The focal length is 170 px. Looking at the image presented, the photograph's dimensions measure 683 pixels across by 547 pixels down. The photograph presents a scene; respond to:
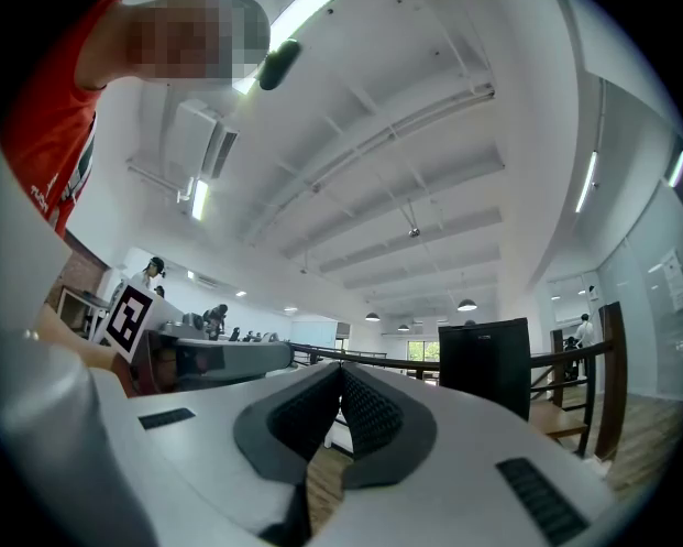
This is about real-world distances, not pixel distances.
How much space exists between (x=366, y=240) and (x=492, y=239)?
340.0cm

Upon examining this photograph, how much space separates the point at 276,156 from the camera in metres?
2.28

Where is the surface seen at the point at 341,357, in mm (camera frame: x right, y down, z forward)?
(-1, 918, 1702)

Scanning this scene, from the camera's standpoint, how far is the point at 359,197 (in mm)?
3130

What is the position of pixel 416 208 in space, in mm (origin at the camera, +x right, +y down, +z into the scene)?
(1570, -1376, 3203)

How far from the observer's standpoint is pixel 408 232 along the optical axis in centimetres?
397.8

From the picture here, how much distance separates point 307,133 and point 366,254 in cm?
356.8

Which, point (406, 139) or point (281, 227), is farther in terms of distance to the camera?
point (281, 227)

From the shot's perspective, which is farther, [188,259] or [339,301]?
[339,301]

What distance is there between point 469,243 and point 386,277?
2958 millimetres

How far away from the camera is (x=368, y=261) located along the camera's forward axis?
209.13 inches

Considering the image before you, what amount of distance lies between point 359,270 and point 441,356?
525.5 centimetres

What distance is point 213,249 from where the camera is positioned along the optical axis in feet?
14.20

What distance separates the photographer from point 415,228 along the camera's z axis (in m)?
2.62

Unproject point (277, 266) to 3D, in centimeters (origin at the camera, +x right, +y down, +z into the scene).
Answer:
(-221.6, -23.5, 556.0)

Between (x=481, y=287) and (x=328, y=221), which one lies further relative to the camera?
(x=481, y=287)

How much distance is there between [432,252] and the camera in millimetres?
4402

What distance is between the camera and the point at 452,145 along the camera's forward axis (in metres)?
1.87

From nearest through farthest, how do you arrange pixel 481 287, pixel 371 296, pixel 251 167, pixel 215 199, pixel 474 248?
pixel 251 167, pixel 215 199, pixel 474 248, pixel 481 287, pixel 371 296

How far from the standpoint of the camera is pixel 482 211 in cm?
287.5

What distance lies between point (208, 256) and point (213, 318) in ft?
8.04

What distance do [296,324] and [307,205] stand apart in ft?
17.99

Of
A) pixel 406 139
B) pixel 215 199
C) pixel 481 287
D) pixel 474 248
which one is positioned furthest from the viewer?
pixel 481 287
